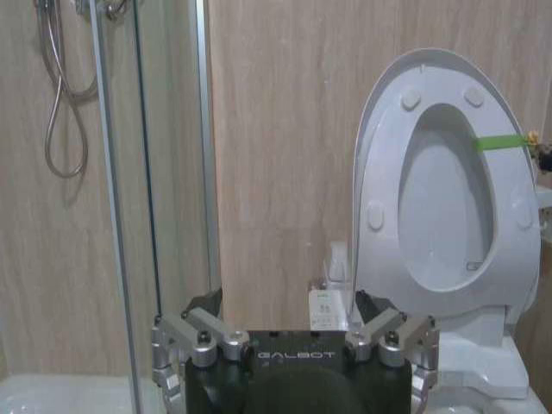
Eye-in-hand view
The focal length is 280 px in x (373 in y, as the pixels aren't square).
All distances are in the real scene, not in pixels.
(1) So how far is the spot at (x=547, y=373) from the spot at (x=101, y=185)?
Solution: about 157.2 cm
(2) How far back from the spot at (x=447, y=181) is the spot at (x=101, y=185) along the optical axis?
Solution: about 36.4 cm
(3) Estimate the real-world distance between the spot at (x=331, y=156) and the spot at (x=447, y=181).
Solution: about 37.3 cm
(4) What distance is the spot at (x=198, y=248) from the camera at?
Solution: about 92.2 cm
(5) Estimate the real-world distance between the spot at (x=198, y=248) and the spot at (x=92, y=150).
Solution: about 50.3 cm
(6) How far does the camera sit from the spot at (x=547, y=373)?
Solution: about 86.4 cm
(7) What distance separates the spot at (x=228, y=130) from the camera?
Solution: about 95.7 cm
